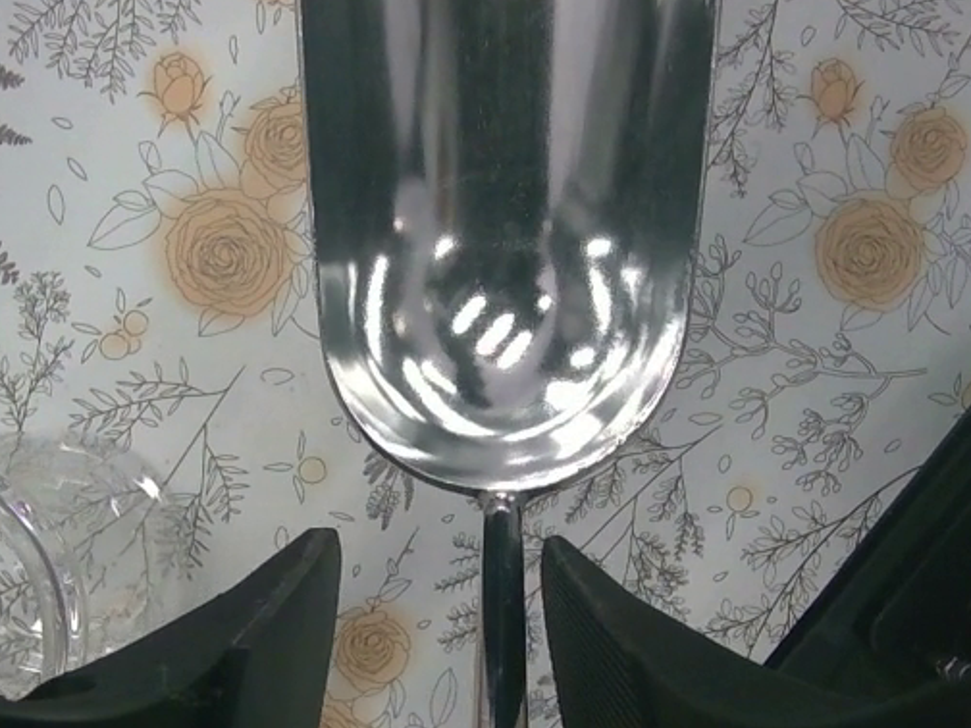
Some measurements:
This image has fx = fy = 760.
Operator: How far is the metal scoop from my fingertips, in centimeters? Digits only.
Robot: 7.7
